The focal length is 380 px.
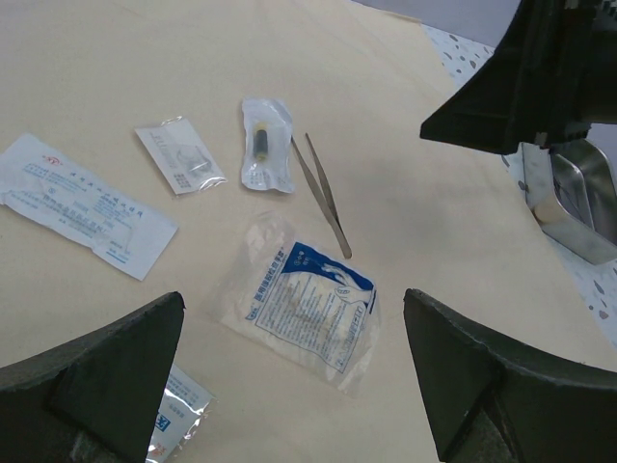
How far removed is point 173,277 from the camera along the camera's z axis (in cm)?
25.5

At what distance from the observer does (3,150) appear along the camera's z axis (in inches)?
9.63

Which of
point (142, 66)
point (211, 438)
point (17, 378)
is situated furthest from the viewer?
point (142, 66)

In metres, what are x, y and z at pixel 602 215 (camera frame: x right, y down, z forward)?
(0.454, -0.030, 0.587)

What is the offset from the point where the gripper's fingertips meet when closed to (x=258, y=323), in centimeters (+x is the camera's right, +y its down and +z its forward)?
(-3.2, 3.9, 11.9)

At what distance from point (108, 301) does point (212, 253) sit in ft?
0.25

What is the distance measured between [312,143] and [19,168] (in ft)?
0.79

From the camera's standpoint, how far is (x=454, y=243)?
0.41m

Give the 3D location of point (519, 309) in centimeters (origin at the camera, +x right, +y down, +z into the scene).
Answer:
(22.1, 8.1, 40.4)

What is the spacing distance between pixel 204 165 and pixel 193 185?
2.4 centimetres

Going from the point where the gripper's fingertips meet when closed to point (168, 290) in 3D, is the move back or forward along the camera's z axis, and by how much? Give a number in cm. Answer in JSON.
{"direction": "forward", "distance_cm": 10.2}

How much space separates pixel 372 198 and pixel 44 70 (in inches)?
11.70

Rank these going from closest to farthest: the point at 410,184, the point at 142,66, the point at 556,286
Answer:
the point at 142,66 → the point at 410,184 → the point at 556,286

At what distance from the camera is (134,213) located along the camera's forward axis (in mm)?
259

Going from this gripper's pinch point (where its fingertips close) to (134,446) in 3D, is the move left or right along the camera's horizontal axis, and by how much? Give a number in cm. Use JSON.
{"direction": "left", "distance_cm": 4.3}

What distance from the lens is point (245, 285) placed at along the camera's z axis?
27.6cm

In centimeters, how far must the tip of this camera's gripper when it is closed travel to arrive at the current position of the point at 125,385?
6.6

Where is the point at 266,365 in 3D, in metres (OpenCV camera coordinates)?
(-0.033, 0.089, 0.256)

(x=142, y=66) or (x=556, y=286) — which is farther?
(x=556, y=286)

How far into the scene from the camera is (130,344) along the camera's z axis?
0.10m

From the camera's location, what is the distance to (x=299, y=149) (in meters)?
0.37

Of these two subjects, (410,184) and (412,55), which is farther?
(412,55)

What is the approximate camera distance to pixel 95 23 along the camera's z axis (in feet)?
1.08

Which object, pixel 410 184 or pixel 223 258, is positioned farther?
pixel 410 184

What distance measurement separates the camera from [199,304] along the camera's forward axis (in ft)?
0.84

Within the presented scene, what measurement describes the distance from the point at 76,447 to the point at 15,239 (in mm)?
198

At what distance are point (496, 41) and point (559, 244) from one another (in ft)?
1.58
